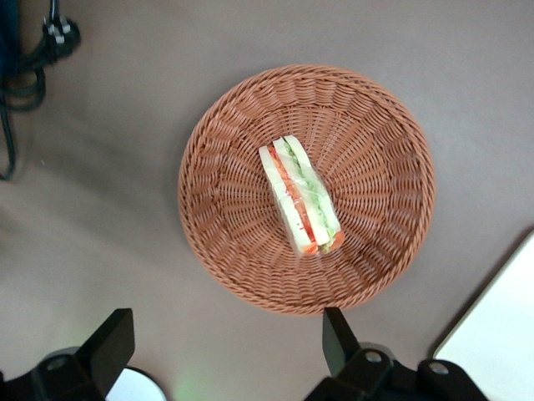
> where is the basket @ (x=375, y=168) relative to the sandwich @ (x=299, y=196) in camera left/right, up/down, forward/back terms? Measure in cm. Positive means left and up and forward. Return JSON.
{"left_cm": -10.0, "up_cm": 3.6, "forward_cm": 6.7}
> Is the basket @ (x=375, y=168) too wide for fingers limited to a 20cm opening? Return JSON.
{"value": true}
